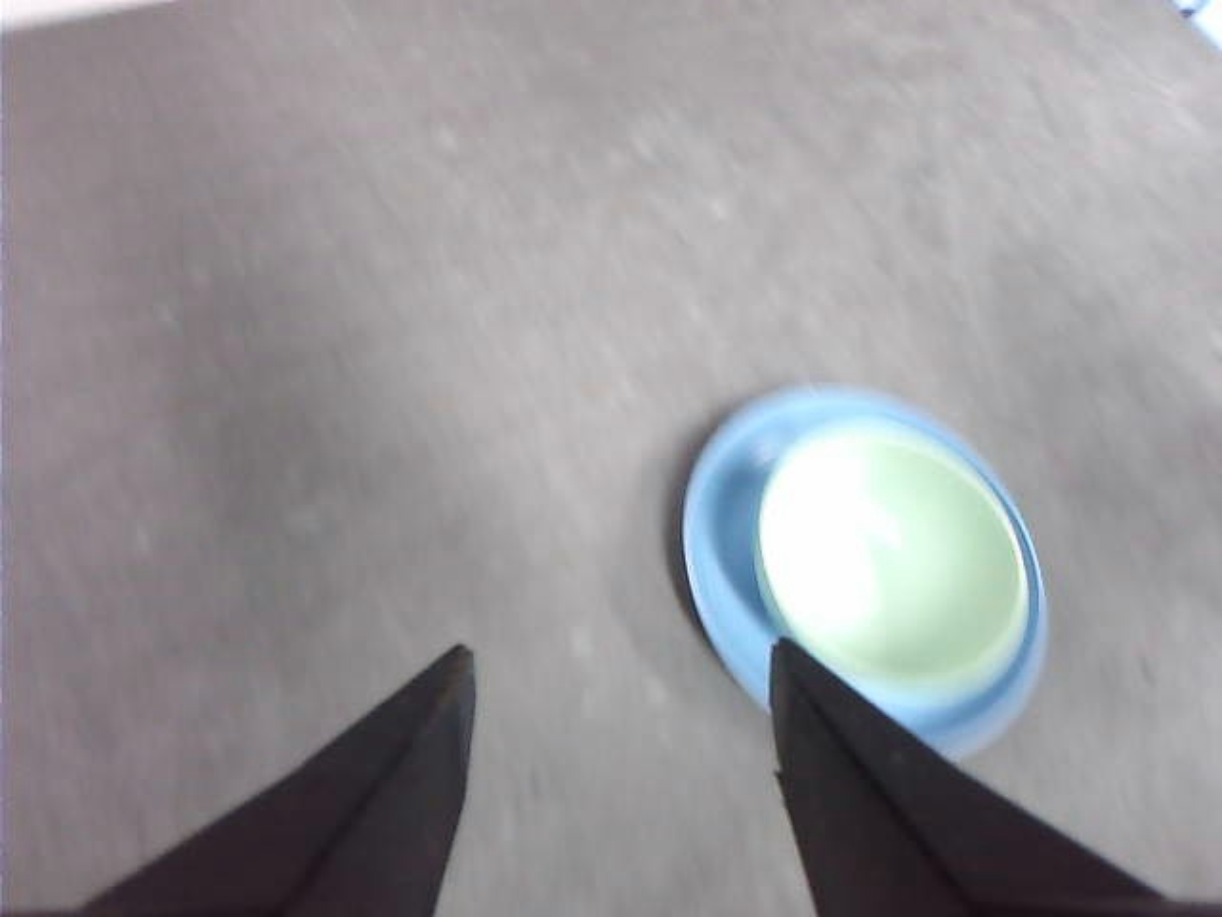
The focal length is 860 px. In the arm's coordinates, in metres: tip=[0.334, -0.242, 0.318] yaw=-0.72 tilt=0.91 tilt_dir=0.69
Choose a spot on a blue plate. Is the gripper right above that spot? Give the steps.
Blue plate: pixel (736, 463)
Spot straight below the gripper: (497, 877)
Error right in the image ≈ 0.114 m
Error up in the image ≈ 0.202 m
Image right, in the arm's axes = (cos(yaw), sin(yaw)) = (cos(-0.72), sin(-0.72)) = (0.752, -0.659)
Image up, in the arm's axes = (-sin(yaw), cos(yaw)) = (0.659, 0.752)
Move = error right × image right + error up × image up = 0.114 × (0.752, -0.659) + 0.202 × (0.659, 0.752) = (0.219, 0.077) m
Target = tip + move = (0.334, -0.242) + (0.219, 0.077) = (0.553, -0.165) m
Length of the move = √(0.219² + 0.077²) = 0.232 m
Lined up (within 0.02 m)? 0.232 ≥ 0.02, so no
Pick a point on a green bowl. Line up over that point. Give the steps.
Green bowl: pixel (888, 554)
Spot straight below the gripper: (497, 877)
Error right in the image ≈ 0.203 m
Error up in the image ≈ 0.162 m
Image right, in the arm's axes = (cos(yaw), sin(yaw)) = (cos(-0.72), sin(-0.72)) = (0.752, -0.659)
Image up, in the arm's axes = (-sin(yaw), cos(yaw)) = (0.659, 0.752)
Move = error right × image right + error up × image up = 0.203 × (0.752, -0.659) + 0.162 × (0.659, 0.752) = (0.259, -0.012) m
Target = tip + move = (0.334, -0.242) + (0.259, -0.012) = (0.593, -0.254) m
Length of the move = √(0.259² + (-0.012)²) = 0.259 m
Lined up to begin with (within 0.02 m)? 0.259 ≥ 0.02, so no
